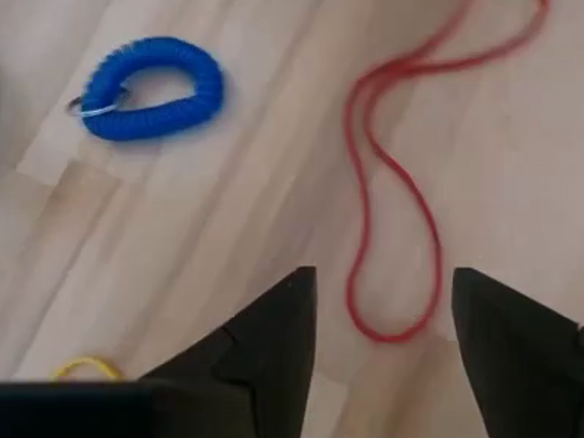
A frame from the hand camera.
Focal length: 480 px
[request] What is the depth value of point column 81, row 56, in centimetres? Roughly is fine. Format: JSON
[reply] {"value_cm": 22}
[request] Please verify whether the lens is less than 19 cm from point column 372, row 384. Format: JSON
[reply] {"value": true}
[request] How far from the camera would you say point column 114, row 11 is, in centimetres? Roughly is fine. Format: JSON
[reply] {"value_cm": 22}
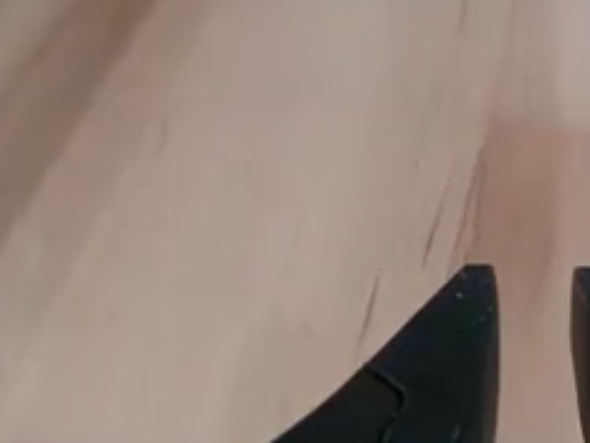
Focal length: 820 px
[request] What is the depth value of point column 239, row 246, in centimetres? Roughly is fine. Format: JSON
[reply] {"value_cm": 21}
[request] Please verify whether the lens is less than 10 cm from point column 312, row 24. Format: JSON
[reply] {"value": false}
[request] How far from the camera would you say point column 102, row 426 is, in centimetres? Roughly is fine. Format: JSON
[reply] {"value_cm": 19}
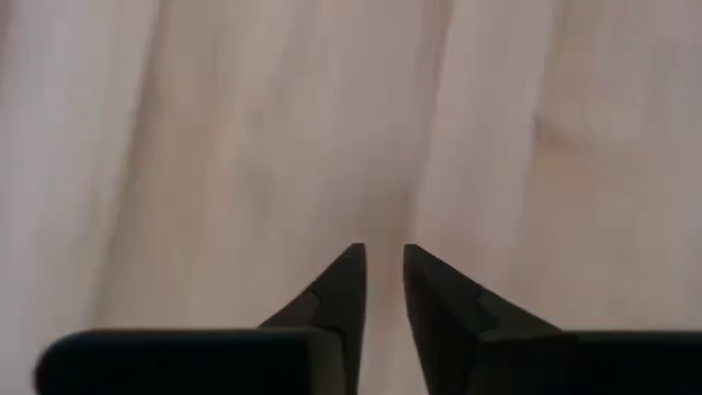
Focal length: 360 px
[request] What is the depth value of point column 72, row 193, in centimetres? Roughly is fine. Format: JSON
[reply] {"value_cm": 17}
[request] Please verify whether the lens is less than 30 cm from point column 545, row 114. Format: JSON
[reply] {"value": true}
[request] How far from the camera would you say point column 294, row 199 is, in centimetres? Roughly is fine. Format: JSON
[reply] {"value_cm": 17}
